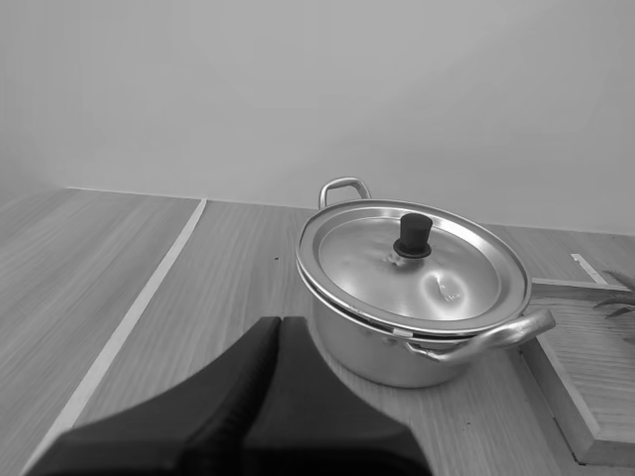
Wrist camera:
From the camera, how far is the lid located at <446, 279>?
roughly 26.1cm
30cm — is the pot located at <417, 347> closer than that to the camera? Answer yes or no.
yes
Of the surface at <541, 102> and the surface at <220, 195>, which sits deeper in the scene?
the surface at <220, 195>
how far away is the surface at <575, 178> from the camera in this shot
roughly 46.3cm
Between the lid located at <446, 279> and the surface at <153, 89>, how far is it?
roughly 36.9cm
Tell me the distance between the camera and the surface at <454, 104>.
roughly 42.2cm
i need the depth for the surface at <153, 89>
roughly 42.2cm
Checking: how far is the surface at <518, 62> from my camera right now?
roughly 39.7cm
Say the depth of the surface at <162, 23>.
roughly 38.6cm
